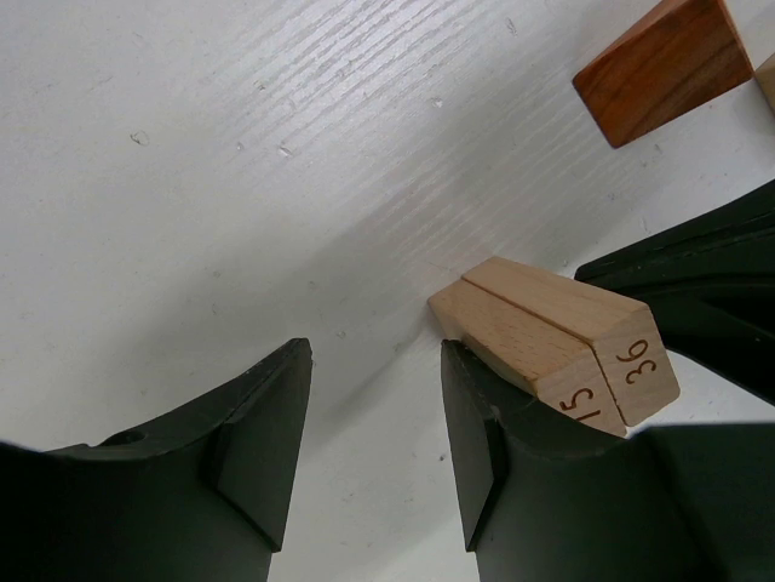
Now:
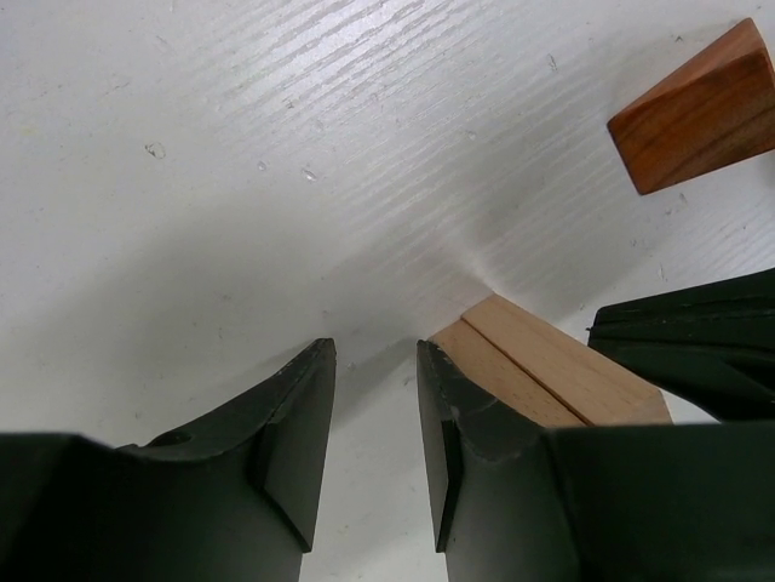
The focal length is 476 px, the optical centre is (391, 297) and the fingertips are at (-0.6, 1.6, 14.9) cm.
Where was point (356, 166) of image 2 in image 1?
[329, 140]
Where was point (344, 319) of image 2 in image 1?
[330, 288]
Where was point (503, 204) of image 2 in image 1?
[476, 167]
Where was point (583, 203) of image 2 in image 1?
[556, 160]
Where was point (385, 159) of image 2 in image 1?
[357, 131]
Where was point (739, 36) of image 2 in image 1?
out of view
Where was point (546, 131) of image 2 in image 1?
[512, 92]
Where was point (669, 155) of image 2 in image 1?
[635, 105]
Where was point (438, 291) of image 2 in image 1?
[421, 256]
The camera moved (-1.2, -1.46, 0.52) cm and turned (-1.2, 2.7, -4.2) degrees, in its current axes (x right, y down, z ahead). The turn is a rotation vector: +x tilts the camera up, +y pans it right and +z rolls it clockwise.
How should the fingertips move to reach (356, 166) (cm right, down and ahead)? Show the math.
In image 1: (329, 140)
Lens distortion: small
With the camera's turn undone = (329, 140) rotated by (1.2, -2.7, 4.2) degrees = (318, 123)
Disparity in y = 123 - 166 = -43 px
Pixels from centre = 123 - 297 = -174 px
Depth = (focal length * move down - pixels from centre * move ahead) / disparity = (476 * (-1.46) - (-174) * 0.52) / (-43) = (-694.96 - (-90.48)) / (-43) = -604.48 / (-43) = 14.1 cm
Right of the camera = (x - centre x) * depth / focal length = (356 - 391) * 14.1 / 476 = -1.0 cm
Down from the camera = (y - centre y) * depth / focal length = (166 - 297) * 14.1 / 476 = -3.9 cm
Offset = (right, down, depth) - fingertips = (-1.0, -3.9, 14.1) - (-0.6, 1.6, 14.9) = (-0.4, -5.5, -0.8) cm
Would the fingertips close on that exact spot? no
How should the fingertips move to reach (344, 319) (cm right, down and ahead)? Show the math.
In image 1: (330, 288)
Lens distortion: small
With the camera's turn undone = (330, 288) rotated by (1.2, -2.7, 4.2) degrees = (308, 273)
Disparity in y = 273 - 319 = -46 px
Pixels from centre = 273 - 297 = -24 px
Depth = (focal length * move down - pixels from centre * move ahead) / disparity = (476 * (-1.46) - (-24) * 0.52) / (-46) = (-694.96 - (-12.48)) / (-46) = -682.48 / (-46) = 14.8 cm
Right of the camera = (x - centre x) * depth / focal length = (344 - 391) * 14.8 / 476 = -1.5 cm
Down from the camera = (y - centre y) * depth / focal length = (319 - 297) * 14.8 / 476 = 0.7 cm
Offset = (right, down, depth) - fingertips = (-1.5, 0.7, 14.8) - (-0.6, 1.6, 14.9) = (-0.9, -0.9, -0.1) cm
Would the fingertips close on that exact spot? maybe
